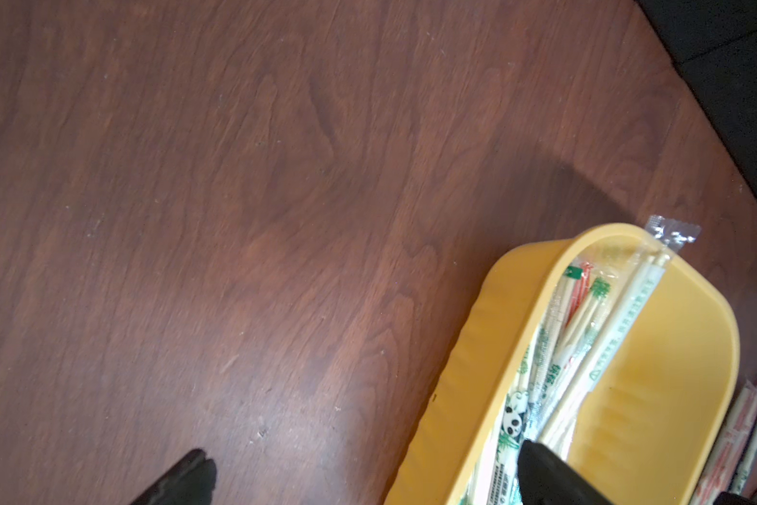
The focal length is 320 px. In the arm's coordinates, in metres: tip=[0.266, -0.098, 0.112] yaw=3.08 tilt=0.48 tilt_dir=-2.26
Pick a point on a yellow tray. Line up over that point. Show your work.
Yellow tray: at (651, 417)
Going straight down, the gripper lands at: (323, 345)
Error right in the picture ≈ 0.216 m
Error up in the picture ≈ -0.056 m
Picture right, in the arm's axes = (cos(yaw), sin(yaw)) = (cos(3.08), sin(3.08)) = (-0.998, 0.062)
Picture up, in the arm's axes = (-sin(yaw), cos(yaw)) = (-0.062, -0.998)
Move = error right * picture right + error up * picture up = 0.216 * (-0.998, 0.062) + (-0.056) * (-0.062, -0.998) = (-0.212, 0.069) m
New position = tip + move = (0.266, -0.098) + (-0.212, 0.069) = (0.054, -0.029) m
Distance to move = sqrt((-0.212)^2 + 0.069^2) = 0.223 m
Already lined up (within 0.02 m)? 0.223 >= 0.02, so no
